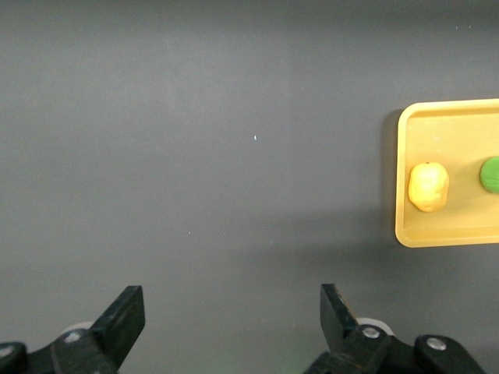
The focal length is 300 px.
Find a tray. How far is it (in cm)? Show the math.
Position in the image: (454, 134)
Edges: (447, 102), (447, 245)
Span in pixels = 245 - 102 = 143 px
Real span ~ 25.8 cm
Distance = focal length * real span / span in pixels = 300 * 25.8 / 143 = 54.1 cm
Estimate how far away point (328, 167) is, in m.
0.56
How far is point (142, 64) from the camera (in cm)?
52.8
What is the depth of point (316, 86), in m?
0.54
